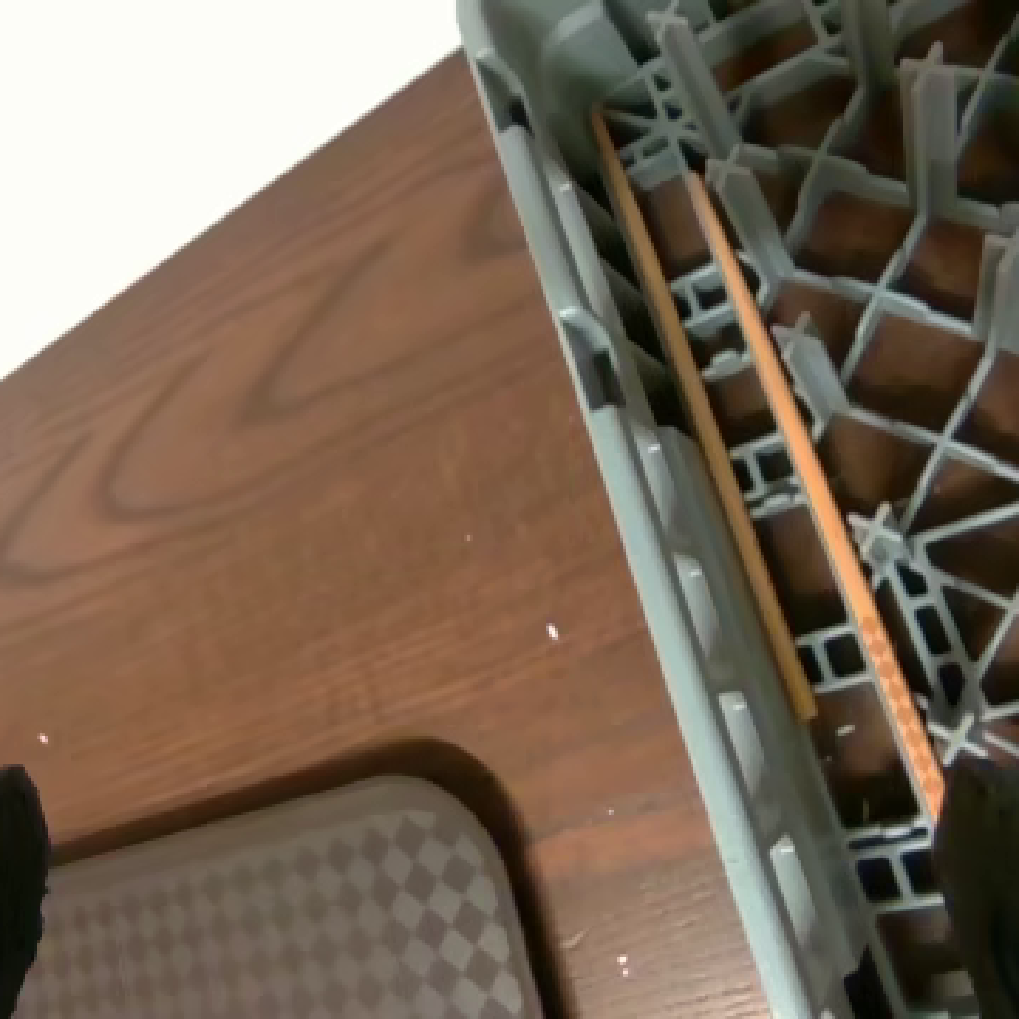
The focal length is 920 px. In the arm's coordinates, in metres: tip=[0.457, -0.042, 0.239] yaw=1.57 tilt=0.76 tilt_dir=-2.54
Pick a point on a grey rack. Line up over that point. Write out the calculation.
Grey rack: pixel (694, 69)
Spot straight below the gripper: (792, 731)
Gap right in the picture ≈ -0.014 m
Gap up in the picture ≈ 0.202 m
Picture right, in the arm's axes = (cos(yaw), sin(yaw)) = (cos(1.57), sin(1.57)) = (0.001, 1.000)
Picture up, in the arm's axes = (-sin(yaw), cos(yaw)) = (-1.000, 0.001)
Move = gap right · picture right + gap up · picture up = -0.014 · (0.001, 1.000) + 0.202 · (-1.000, 0.001) = (-0.202, -0.014) m
Target = tip + move = (0.457, -0.042) + (-0.202, -0.014) = (0.255, -0.056) m
Length of the move = √((-0.202)² + (-0.014)²) = 0.202 m
Lined up to begin with (within 0.02 m)? 0.202 ≥ 0.02, so no
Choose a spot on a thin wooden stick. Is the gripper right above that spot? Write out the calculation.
Thin wooden stick: pixel (782, 649)
Spot straight below the gripper: (792, 731)
Gap right in the picture ≈ -0.006 m
Gap up in the picture ≈ 0.025 m
Picture right, in the arm's axes = (cos(yaw), sin(yaw)) = (cos(1.57), sin(1.57)) = (0.001, 1.000)
Picture up, in the arm's axes = (-sin(yaw), cos(yaw)) = (-1.000, 0.001)
Move = gap right · picture right + gap up · picture up = -0.006 · (0.001, 1.000) + 0.025 · (-1.000, 0.001) = (-0.025, -0.006) m
Target = tip + move = (0.457, -0.042) + (-0.025, -0.006) = (0.432, -0.048) m
Length of the move = √((-0.025)² + (-0.006)²) = 0.026 m
Lined up (within 0.02 m)? 0.026 ≥ 0.02, so no
